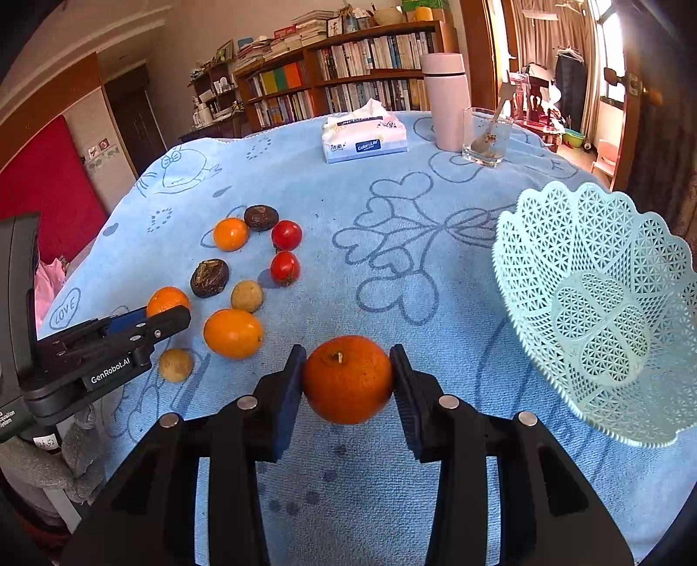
Measuring how far the dark fruit located at [209, 280] is from the orange located at [347, 376], with the tape's end hooked on the orange located at [347, 376], which way does the tape run across the photo: left or right? -> left
If a laser pointer's dot moved from the dark fruit located at [209, 280] to the orange located at [347, 376] on a screen displaying this picture, would it travel left or right? -> right
If you slide a card upward over the picture from the bottom, which of the orange located at [347, 376] or the dark fruit located at [209, 280] disappears sooner? -> the orange
